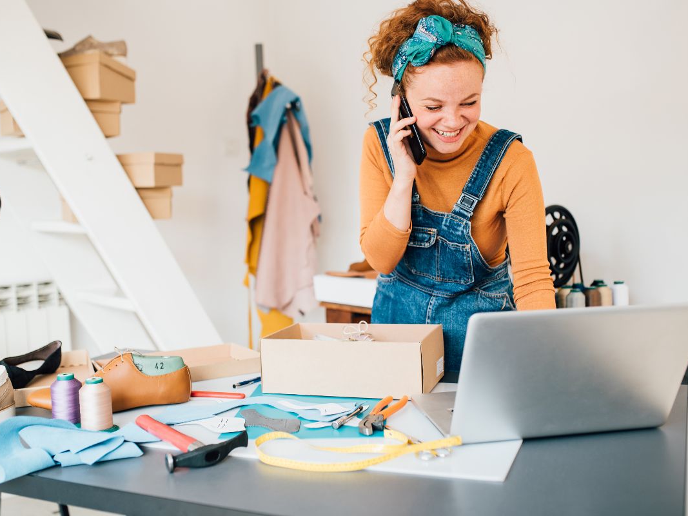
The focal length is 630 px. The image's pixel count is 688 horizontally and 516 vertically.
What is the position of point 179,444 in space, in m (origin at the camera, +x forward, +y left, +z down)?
(0.93, 0.24, 0.28)

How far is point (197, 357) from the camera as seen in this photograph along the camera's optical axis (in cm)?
144

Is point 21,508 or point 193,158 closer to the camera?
point 21,508

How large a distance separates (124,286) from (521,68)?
1920 mm

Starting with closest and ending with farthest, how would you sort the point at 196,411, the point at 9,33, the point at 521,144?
1. the point at 196,411
2. the point at 521,144
3. the point at 9,33

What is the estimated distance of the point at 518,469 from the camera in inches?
33.6

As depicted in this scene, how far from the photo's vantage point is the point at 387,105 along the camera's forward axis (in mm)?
3243

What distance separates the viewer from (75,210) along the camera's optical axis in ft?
6.27

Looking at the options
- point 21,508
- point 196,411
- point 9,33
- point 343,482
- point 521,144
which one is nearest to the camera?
point 343,482

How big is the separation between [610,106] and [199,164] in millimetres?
2116

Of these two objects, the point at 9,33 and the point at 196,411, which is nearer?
the point at 196,411

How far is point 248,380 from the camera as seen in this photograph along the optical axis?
1287mm

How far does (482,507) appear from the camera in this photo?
75 cm

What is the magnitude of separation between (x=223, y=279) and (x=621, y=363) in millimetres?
3001

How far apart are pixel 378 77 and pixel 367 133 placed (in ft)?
6.20

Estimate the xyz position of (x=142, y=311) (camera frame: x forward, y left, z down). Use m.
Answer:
(1.98, 0.63, 0.17)

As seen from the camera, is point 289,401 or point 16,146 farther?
point 16,146

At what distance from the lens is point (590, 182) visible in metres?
2.63

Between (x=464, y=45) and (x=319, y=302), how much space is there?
6.04 ft

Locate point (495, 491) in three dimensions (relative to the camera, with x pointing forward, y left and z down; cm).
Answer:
(79, -19, 29)

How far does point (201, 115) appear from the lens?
11.6 feet

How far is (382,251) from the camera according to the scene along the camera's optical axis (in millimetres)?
1392

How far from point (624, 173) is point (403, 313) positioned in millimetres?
1442
